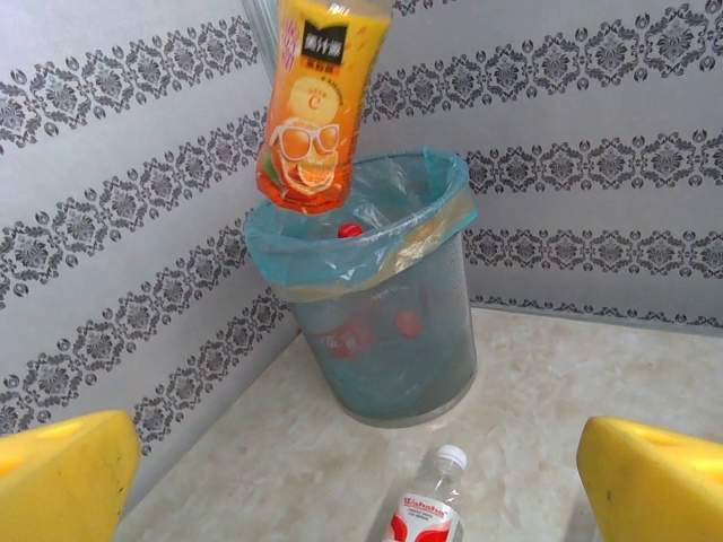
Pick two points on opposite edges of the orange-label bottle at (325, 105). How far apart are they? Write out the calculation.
Actual size ~ 5.4 cm
Edges: (272, 98), (361, 110)
Size in the image = sqrt((361 - 272)**2 + (110 - 98)**2) = 90 px
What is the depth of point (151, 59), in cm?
57.3
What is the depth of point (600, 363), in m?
0.564
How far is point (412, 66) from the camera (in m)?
0.631
